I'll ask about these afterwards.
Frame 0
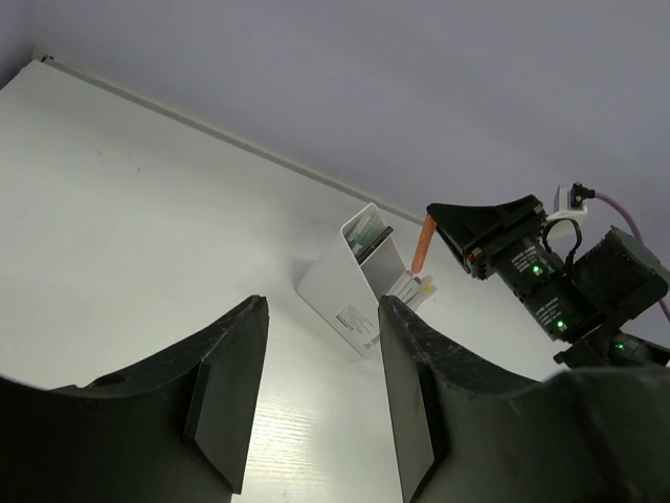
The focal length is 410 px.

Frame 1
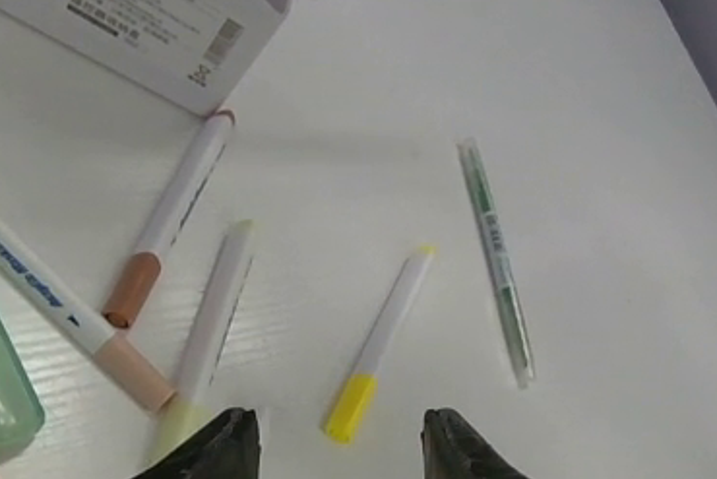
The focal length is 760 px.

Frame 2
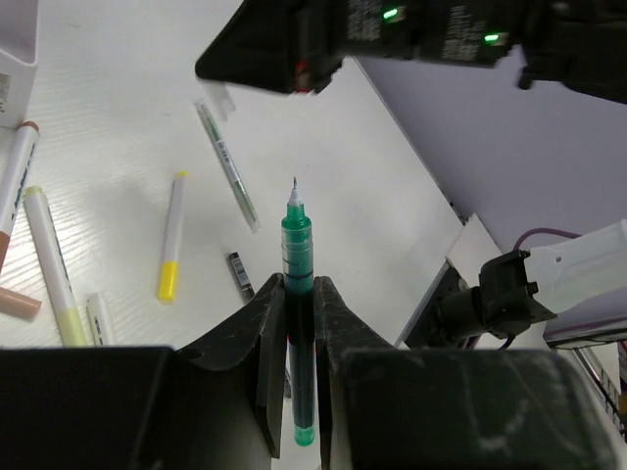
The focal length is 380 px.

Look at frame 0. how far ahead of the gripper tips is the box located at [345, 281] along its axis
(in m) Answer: around 0.218 meters
